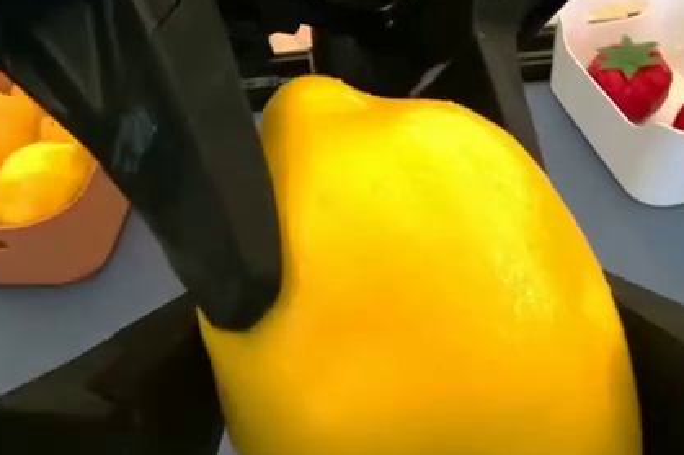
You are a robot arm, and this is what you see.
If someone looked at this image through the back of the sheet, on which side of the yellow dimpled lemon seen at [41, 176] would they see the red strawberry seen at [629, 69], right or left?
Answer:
Left.
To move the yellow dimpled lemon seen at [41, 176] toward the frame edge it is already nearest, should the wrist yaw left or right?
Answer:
Right.
